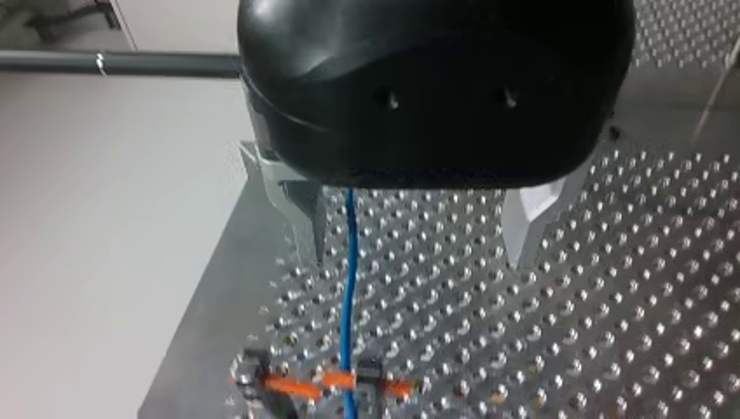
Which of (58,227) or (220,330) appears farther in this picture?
(58,227)

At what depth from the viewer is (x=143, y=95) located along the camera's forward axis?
1.865 ft

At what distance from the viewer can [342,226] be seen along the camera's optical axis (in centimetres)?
37.8

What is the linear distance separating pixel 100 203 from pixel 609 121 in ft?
1.400

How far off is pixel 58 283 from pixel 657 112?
486 mm

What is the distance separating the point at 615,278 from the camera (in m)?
0.332

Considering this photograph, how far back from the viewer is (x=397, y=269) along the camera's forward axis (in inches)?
13.79

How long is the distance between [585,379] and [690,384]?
5.3 centimetres

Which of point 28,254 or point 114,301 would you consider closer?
point 114,301

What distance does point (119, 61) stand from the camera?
62.4 centimetres

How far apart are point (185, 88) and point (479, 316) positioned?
42.8 centimetres

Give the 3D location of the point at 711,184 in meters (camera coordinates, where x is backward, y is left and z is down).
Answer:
(-0.384, -0.243, -0.027)

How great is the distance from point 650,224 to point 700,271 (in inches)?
1.76

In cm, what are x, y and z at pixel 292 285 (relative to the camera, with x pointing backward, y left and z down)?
(-34.4, 5.3, 4.2)

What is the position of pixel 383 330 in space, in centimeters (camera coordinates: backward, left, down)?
(-31.6, -0.5, 6.5)

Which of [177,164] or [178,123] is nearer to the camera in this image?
[177,164]

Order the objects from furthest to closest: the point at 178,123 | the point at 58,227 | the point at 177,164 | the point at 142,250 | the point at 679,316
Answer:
the point at 178,123
the point at 177,164
the point at 58,227
the point at 142,250
the point at 679,316

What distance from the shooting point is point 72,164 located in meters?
0.484

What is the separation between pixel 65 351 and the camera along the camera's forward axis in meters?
0.337

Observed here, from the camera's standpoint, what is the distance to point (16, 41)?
6.234ft

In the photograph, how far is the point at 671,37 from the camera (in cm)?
53.1

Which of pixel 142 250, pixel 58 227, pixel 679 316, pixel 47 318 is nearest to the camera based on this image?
pixel 679 316

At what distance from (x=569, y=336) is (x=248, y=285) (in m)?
0.200
